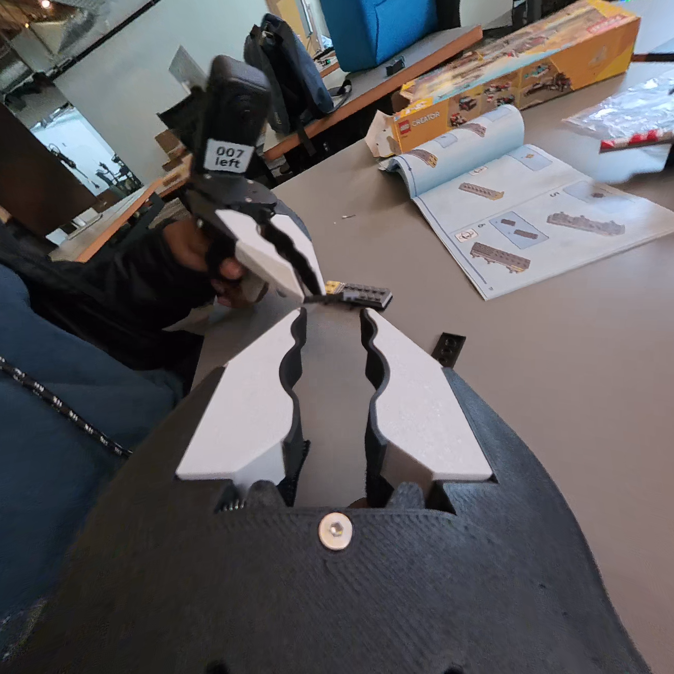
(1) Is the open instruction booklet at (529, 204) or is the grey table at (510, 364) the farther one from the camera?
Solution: Farther: the open instruction booklet
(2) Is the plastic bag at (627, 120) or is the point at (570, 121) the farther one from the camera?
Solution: Farther: the point at (570, 121)
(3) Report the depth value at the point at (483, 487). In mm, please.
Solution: Looks like 62 millimeters.
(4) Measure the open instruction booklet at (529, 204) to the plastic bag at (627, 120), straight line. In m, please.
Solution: ~0.126 meters
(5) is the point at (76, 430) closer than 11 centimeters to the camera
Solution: No.
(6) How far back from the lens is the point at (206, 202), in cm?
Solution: The camera is 22.6 centimeters from the point at (206, 202).
